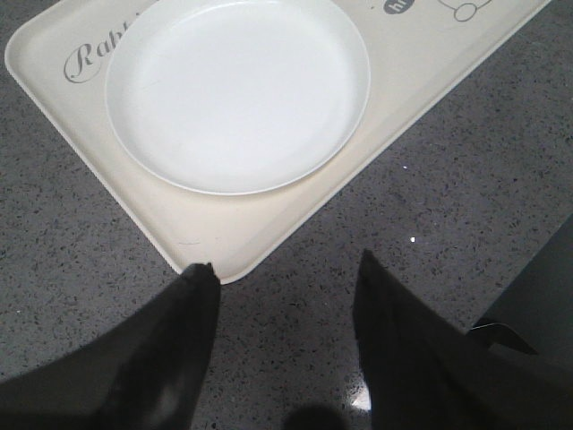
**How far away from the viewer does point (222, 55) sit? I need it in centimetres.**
33.6 centimetres

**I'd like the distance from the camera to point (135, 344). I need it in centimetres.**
7.7 centimetres

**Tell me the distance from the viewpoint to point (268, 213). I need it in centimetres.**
28.7 centimetres

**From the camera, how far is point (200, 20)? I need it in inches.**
13.7 inches

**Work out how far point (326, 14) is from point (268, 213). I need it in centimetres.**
15.9 centimetres

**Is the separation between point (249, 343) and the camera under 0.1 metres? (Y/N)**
N

